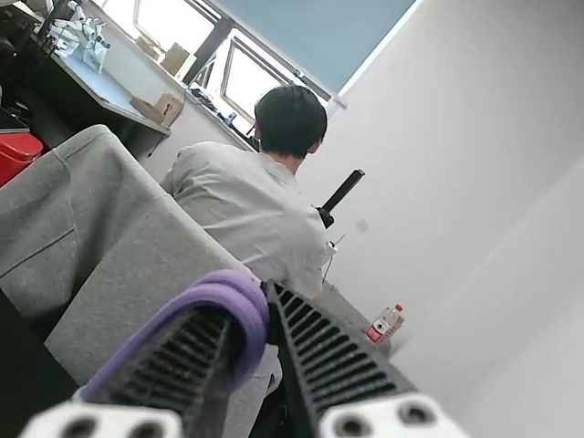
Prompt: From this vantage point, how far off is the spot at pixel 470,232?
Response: About 210.1cm.

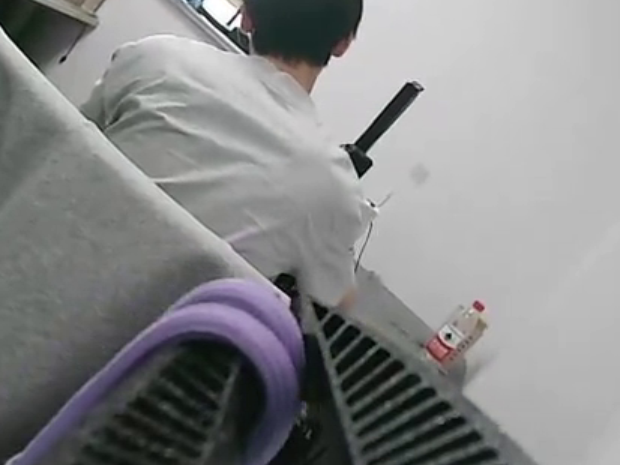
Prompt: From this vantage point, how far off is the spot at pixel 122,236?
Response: About 56.9cm.

